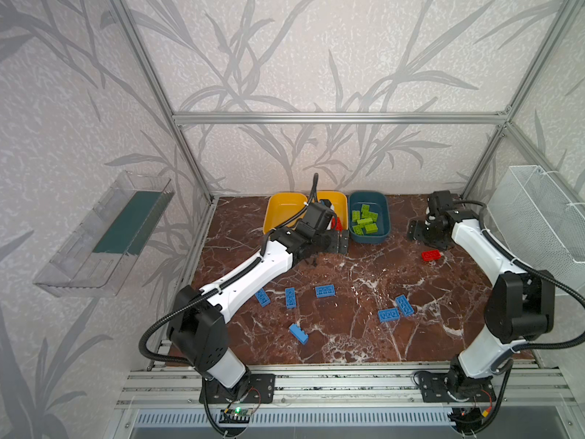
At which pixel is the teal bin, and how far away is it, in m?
(377, 238), 1.077 m
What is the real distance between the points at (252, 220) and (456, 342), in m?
0.868
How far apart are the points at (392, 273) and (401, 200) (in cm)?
38.3
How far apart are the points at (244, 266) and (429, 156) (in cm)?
91.6
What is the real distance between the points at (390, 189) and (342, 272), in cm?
48.9
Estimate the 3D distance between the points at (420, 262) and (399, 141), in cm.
47.7
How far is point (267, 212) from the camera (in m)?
1.093
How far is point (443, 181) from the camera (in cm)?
122.0
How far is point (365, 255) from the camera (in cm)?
103.5
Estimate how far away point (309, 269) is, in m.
0.996
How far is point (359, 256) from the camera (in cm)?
103.1
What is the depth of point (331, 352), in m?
0.814
